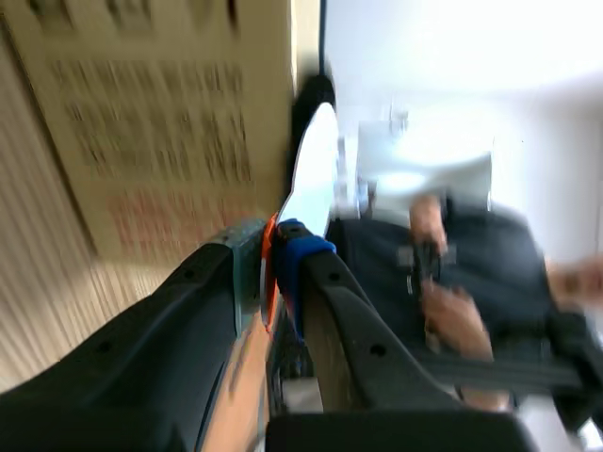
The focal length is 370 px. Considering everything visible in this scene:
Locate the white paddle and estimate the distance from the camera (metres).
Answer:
(316, 170), 0.157 metres

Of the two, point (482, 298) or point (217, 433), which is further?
point (482, 298)

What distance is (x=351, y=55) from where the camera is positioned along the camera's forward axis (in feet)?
6.692

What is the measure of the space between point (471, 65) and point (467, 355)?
5.854 feet

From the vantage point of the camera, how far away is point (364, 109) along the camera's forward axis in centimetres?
254.0

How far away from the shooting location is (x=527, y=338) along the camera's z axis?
0.867 metres

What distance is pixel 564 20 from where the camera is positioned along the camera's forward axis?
1.568 m

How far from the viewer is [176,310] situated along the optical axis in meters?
0.069

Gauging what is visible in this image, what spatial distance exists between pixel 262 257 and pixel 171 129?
6.7 centimetres

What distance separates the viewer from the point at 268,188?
0.486 ft

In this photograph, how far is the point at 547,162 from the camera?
2.372 metres

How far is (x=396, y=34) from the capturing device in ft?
5.927

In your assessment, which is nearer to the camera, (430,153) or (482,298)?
(482,298)

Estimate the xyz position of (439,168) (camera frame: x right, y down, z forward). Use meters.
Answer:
(0.998, -0.418, 2.777)

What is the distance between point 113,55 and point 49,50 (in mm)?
24

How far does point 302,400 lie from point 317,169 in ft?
2.592

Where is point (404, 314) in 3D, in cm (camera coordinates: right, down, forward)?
(23.9, 22.4, 90.2)

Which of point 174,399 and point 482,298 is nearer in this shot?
point 174,399
